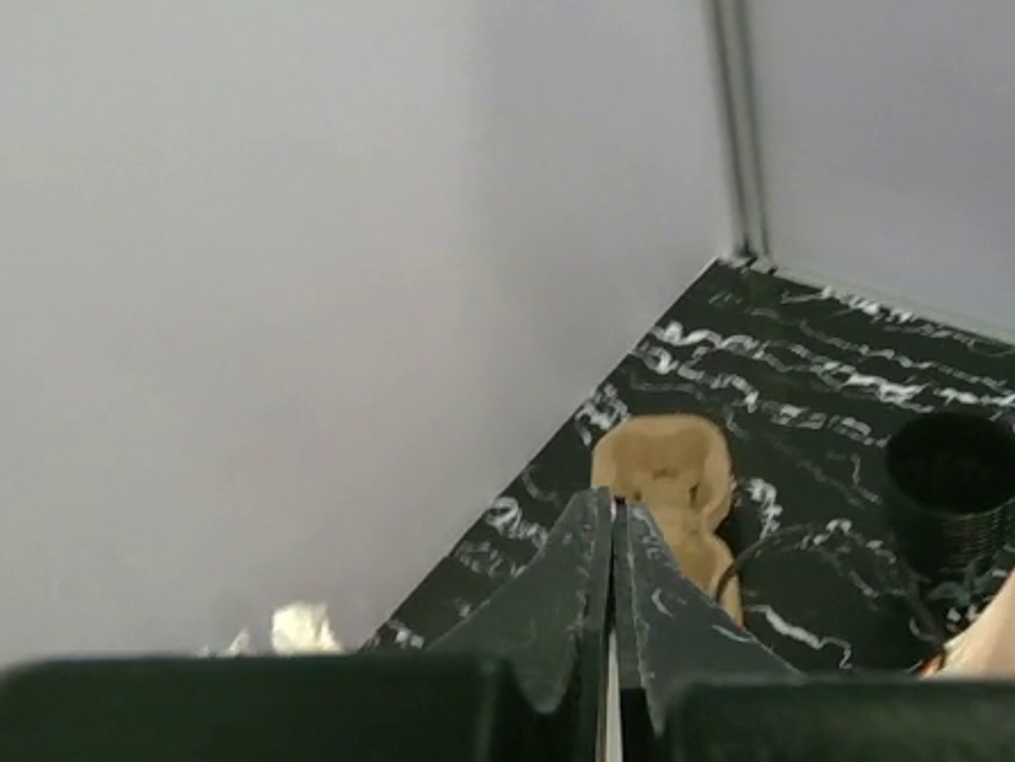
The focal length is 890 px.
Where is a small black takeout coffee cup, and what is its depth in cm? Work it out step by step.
Location: (954, 464)
Endpoints: (955, 411), (955, 580)
Size in pixels = 580 − 411 = 169 px
Real size ≈ 11.2 cm
Distance from the camera = focal length × real size / size in pixels = 890 × 11.2 / 169 = 59.0 cm
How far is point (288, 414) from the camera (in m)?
0.588
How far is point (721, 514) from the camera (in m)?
0.677
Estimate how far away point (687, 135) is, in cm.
85.1
